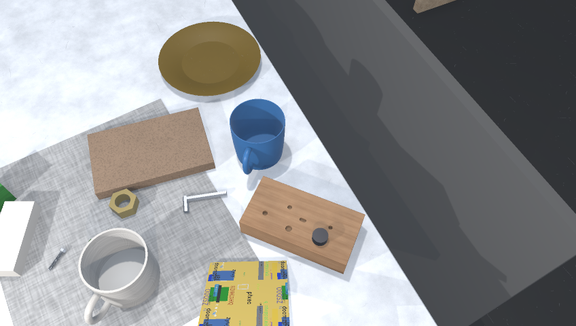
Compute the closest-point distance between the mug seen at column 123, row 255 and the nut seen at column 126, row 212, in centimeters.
5cm
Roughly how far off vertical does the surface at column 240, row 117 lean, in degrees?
2 degrees
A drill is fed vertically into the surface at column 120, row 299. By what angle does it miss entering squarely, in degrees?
90 degrees
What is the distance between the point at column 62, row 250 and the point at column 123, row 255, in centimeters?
9cm
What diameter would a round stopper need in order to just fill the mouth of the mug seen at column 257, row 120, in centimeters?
9cm
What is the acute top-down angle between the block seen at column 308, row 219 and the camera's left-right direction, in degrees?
23 degrees
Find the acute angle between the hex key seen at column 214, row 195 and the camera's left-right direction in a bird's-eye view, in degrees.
10 degrees
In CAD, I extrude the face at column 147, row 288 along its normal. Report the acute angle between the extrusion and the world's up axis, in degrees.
90 degrees
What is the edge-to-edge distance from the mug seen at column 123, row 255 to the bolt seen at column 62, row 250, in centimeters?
6cm
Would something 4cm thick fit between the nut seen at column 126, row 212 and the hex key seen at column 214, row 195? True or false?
true
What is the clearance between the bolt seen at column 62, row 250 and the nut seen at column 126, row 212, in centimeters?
9cm
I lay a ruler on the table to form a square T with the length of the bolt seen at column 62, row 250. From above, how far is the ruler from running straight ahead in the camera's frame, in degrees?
67 degrees
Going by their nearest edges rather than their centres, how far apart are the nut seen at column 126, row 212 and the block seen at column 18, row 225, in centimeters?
12cm
